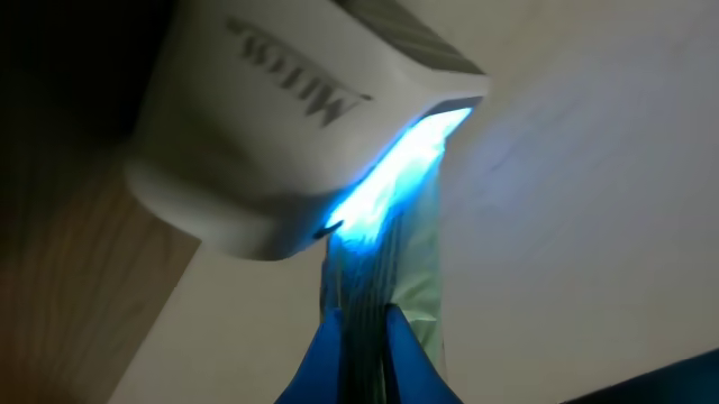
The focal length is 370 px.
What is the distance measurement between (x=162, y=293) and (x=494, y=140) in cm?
29.7

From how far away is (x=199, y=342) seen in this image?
383mm

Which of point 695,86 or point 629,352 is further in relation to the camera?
point 629,352

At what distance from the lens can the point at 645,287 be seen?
0.236 meters

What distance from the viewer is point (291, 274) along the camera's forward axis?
30.2 centimetres

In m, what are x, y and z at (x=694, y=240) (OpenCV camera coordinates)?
(0.201, 0.024, 0.214)

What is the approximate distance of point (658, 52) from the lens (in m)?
0.171

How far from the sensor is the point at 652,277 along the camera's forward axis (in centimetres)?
23.2

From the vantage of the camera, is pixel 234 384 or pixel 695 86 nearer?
pixel 695 86

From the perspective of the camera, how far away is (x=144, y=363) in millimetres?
433

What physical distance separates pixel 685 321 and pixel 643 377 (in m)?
0.064

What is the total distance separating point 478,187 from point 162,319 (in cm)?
34.3

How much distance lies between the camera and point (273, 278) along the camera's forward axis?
1.016 ft

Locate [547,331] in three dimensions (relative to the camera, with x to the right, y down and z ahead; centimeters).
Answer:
(14.5, 9.9, 27.3)

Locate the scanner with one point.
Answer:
(282, 134)

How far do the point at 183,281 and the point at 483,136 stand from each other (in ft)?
0.952

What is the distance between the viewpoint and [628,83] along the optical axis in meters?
0.181

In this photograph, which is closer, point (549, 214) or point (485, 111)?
point (485, 111)
